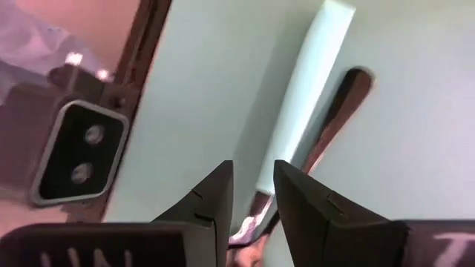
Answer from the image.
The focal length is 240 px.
> After a 3 in push forward along its pointing axis, is the end effector still shy of the handle at x=312, y=81?
A. No
B. Yes
A
> Align with the handle at x=312, y=81: left or right?
A. left
B. right
B
